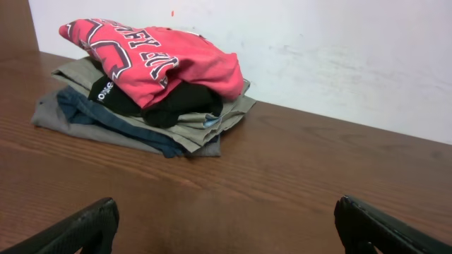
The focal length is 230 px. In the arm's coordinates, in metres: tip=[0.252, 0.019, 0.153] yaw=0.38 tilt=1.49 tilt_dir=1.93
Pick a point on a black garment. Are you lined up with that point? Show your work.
Black garment: pixel (192, 98)
Where the gripper would land if lowered straight down: below the picture
Offset right in the picture ≈ -0.038 m
Offset up in the picture ≈ 0.260 m
Picture right, in the arm's axes = (cos(yaw), sin(yaw)) = (cos(0.38), sin(0.38)) = (0.929, 0.371)
Picture up, in the arm's axes = (-sin(yaw), cos(yaw)) = (-0.371, 0.929)
Move = offset right × picture right + offset up × picture up = -0.038 × (0.929, 0.371) + 0.260 × (-0.371, 0.929) = (-0.132, 0.227) m
Target = tip + move = (0.252, 0.019) + (-0.132, 0.227) = (0.120, 0.246) m
Length of the move = √((-0.132)² + 0.227²) = 0.263 m
Lined up (within 0.02 m)? 0.263 ≥ 0.02, so no
